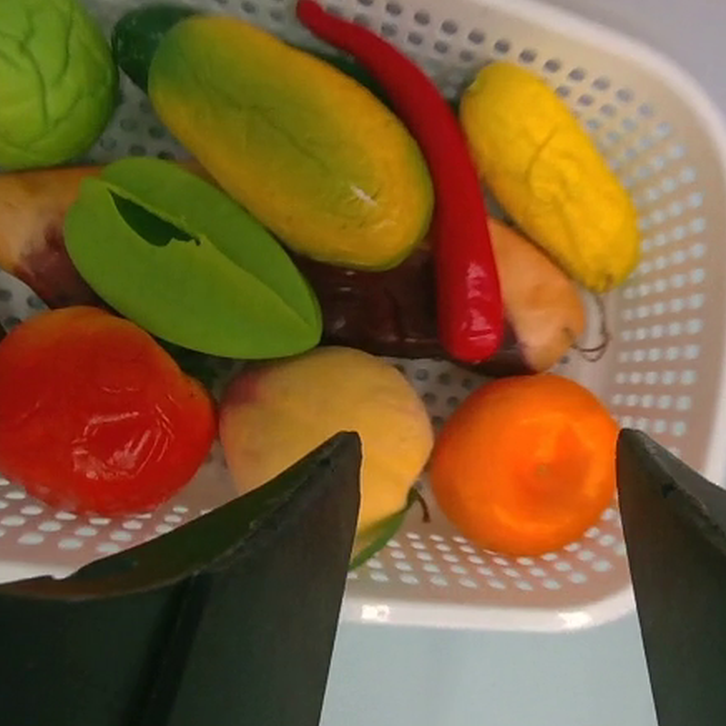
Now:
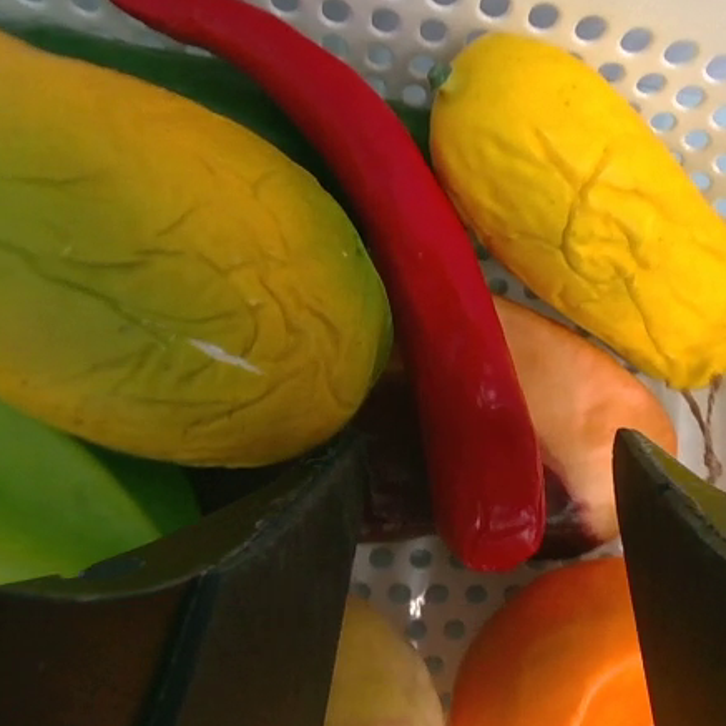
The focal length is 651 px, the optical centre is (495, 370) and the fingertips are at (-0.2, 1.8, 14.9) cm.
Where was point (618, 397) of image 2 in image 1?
[550, 282]
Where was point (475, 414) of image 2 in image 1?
[469, 261]
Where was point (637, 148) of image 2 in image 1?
[569, 131]
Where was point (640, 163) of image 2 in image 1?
[571, 139]
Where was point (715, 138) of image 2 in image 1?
[621, 137]
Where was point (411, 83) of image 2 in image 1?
[448, 85]
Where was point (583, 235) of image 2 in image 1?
[537, 175]
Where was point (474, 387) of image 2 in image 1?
[469, 247]
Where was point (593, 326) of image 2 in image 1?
[541, 237]
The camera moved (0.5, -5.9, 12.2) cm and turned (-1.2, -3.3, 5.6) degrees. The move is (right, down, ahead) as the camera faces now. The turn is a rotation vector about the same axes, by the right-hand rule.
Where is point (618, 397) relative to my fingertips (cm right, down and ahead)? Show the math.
Same point in image 1: (550, 282)
Lens distortion: small
With the camera's turn undone = (550, 282) rotated by (1.2, 3.3, -5.6) degrees = (579, 261)
Parallax in y = 261 - 397 = -136 px
Pixels from centre = 261 - 370 = -109 px
Depth = (focal length × move down - pixels from centre × move ahead) / parallax = (651 × (-5.9) - (-109) × 12.2) / (-136) = (-3840.9 - (-1329.8)) / (-136) = -2511.1 / (-136) = 18.5 cm
Right of the camera = (x - centre x) × depth / focal length = (618 - 495) × 18.5 / 651 = 3.5 cm
Down from the camera = (y - centre y) × depth / focal length = (397 - 370) × 18.5 / 651 = 0.8 cm
Offset = (right, down, depth) - fingertips = (3.5, 0.8, 18.5) - (-0.2, 1.8, 14.9) = (3.7, -1.0, 3.6) cm
Between the fingers? no
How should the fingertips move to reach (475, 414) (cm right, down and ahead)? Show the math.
Same point in image 1: (469, 261)
Lens distortion: small
With the camera's turn undone = (469, 261) rotated by (1.2, 3.3, -5.6) degrees = (495, 248)
Parallax in y = 248 - 414 = -166 px
Pixels from centre = 248 - 370 = -122 px
Depth = (focal length × move down - pixels from centre × move ahead) / parallax = (651 × (-5.9) - (-122) × 12.2) / (-166) = (-3840.9 - (-1488.4)) / (-166) = -2352.5 / (-166) = 14.2 cm
Right of the camera = (x - centre x) × depth / focal length = (475 - 495) × 14.2 / 651 = -0.4 cm
Down from the camera = (y - centre y) × depth / focal length = (414 - 370) × 14.2 / 651 = 1.0 cm
Offset = (right, down, depth) - fingertips = (-0.4, 1.0, 14.2) - (-0.2, 1.8, 14.9) = (-0.2, -0.8, -0.7) cm
Between the fingers? maybe
